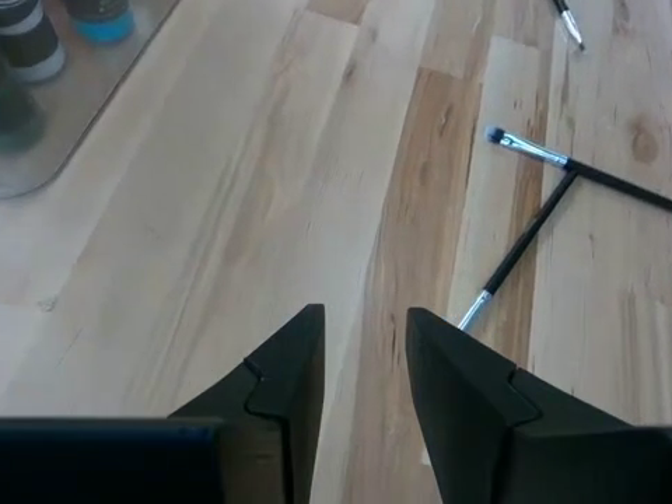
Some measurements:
How far is the spot at [46, 356] from the spot at [41, 262] (centimeters)?
=> 4.5 centimetres
Please report how much more distance separates the camera from the spot at [578, 273] than from the spot at [296, 361]. (Unit: centimeters)
=> 17.2 centimetres
Need the farther of the spot at [408, 457] and the spot at [632, 160] from the camera.
=> The spot at [632, 160]
Estimate the camera's range to the spot at [46, 356]. (Unit: centimeters)
=> 19.1 centimetres
How far off is the spot at [41, 262] from whoever took this picture (centimeters)?
=> 20.7 centimetres
Give the depth of the spot at [4, 381] relative to the camera. (Unit: centimeters)
=> 18.5 centimetres
If you stretched a string from the spot at [296, 361] straight to the spot at [632, 160], how long would it be (centimeters)?
=> 29.6 centimetres
